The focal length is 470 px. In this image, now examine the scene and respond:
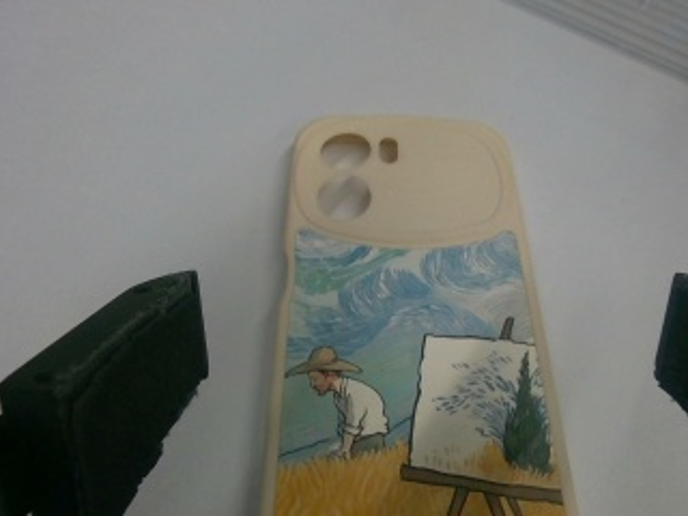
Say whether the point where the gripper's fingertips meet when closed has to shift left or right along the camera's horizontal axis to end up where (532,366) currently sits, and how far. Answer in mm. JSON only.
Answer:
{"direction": "right", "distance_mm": 35}

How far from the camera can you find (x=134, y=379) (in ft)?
0.227

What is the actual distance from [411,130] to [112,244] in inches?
4.55

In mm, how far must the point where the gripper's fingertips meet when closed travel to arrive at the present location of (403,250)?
44

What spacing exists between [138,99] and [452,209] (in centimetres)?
13.9

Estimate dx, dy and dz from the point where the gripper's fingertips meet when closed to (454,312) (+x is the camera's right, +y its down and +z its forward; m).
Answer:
(0.014, 0.010, 0.031)

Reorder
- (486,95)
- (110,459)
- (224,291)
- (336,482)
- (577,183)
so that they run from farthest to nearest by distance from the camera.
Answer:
(486,95) → (577,183) → (224,291) → (336,482) → (110,459)

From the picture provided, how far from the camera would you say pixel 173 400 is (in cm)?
7.8

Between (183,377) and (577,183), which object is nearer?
(183,377)

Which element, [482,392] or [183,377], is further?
[482,392]

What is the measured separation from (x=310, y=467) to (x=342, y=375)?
0.026 m

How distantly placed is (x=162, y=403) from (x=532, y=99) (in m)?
0.195

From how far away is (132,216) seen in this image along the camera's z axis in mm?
175

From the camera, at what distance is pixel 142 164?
0.611 ft

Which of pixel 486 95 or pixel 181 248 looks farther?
pixel 486 95

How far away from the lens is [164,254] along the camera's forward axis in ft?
0.547

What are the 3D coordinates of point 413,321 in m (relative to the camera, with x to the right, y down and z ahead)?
(0.022, 0.019, 0.142)

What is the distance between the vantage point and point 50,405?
5.8 cm

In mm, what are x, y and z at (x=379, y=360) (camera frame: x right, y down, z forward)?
(11, 30, 136)

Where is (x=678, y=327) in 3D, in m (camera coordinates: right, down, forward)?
(0.060, 0.012, 0.077)

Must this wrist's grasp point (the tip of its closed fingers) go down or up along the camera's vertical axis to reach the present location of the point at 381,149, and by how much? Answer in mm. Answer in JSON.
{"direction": "up", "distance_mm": 49}

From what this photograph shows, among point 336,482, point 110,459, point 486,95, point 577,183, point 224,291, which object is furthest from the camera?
point 486,95

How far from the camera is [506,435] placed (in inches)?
4.93

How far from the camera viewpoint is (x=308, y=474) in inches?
4.81

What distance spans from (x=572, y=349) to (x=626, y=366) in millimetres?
18

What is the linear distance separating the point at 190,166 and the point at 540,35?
0.179 metres

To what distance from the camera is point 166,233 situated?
171 millimetres
